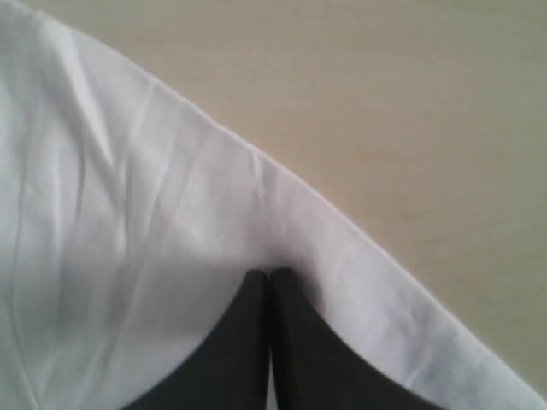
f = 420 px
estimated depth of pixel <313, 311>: 92 mm
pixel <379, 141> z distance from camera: 110 mm
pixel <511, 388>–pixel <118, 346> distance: 113 mm
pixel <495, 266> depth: 112 mm
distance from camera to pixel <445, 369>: 116 mm
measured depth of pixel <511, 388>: 116 mm
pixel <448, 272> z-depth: 114 mm
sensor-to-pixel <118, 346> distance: 130 mm
